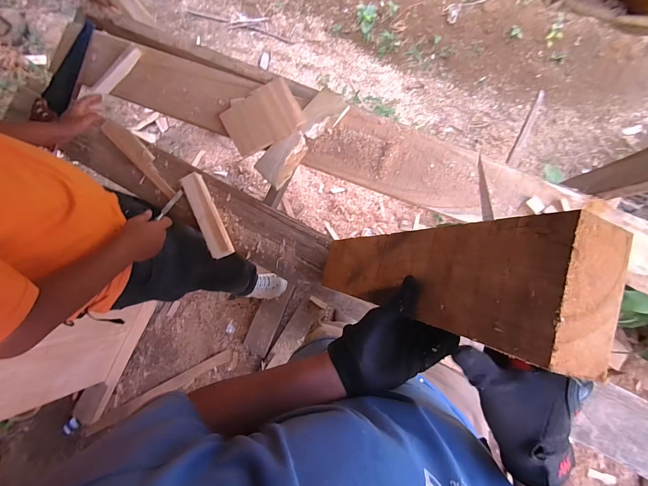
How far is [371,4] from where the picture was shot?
6.660 feet

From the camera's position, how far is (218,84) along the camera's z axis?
855mm

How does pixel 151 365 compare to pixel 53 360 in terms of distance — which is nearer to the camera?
pixel 53 360

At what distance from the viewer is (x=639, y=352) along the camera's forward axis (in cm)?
130.4

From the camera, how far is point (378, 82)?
2.114m

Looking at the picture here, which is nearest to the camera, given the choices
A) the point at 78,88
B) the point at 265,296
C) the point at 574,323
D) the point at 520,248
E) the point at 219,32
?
the point at 574,323

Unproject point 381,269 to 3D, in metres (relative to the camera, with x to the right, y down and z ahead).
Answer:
(0.094, 0.044, 0.487)

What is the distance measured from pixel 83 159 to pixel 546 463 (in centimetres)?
116.1

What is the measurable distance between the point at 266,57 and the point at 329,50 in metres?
0.446

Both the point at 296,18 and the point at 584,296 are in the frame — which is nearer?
the point at 584,296

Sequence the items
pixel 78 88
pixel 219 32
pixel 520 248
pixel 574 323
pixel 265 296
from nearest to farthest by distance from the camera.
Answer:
pixel 574 323, pixel 520 248, pixel 78 88, pixel 265 296, pixel 219 32

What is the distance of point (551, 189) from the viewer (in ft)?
2.476

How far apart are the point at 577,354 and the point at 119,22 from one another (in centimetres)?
126.6

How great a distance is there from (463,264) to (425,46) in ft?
7.521

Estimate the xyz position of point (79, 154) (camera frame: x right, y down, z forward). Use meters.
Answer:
(-0.709, -0.255, 0.871)

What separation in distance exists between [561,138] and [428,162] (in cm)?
187.2

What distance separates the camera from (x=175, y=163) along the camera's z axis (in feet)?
2.808

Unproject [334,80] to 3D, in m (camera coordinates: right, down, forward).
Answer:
(0.070, -1.119, 2.080)

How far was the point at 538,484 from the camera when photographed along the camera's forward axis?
0.876ft

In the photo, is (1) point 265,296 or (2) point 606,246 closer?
(2) point 606,246

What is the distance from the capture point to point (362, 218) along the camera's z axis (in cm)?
155.4

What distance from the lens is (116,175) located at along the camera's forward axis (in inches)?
33.69

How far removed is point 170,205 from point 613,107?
2807 mm
